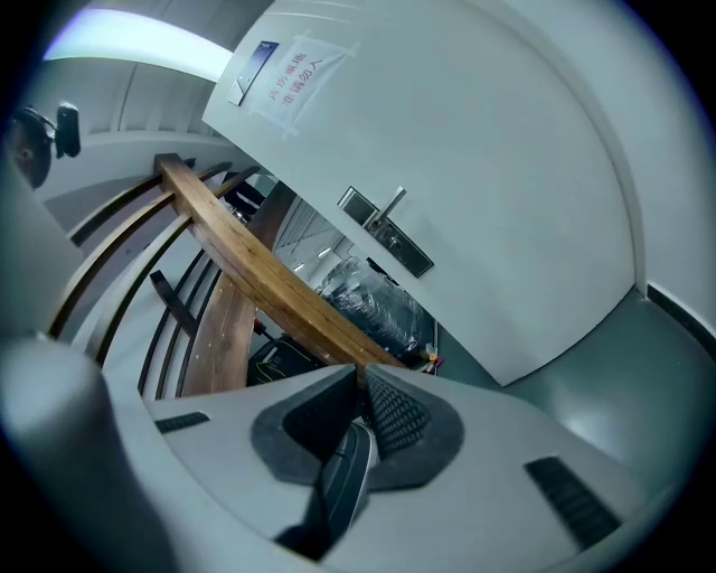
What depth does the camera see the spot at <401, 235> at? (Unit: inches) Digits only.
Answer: 18.9
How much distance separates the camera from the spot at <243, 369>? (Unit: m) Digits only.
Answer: 0.481
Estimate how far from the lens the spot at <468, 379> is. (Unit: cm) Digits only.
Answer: 89.7
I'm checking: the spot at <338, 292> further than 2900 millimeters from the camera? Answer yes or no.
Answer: No.
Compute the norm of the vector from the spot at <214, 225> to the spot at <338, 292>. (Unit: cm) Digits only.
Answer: 82.3
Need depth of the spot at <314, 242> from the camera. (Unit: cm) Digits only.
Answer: 450.0
